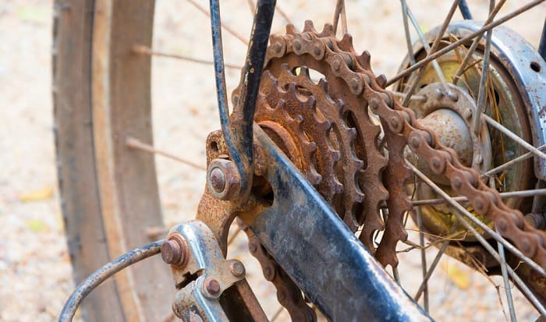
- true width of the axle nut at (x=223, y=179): 0.015 m
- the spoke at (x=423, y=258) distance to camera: 0.614 m
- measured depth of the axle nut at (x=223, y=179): 0.520 m
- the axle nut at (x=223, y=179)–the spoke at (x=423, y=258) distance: 0.148 m
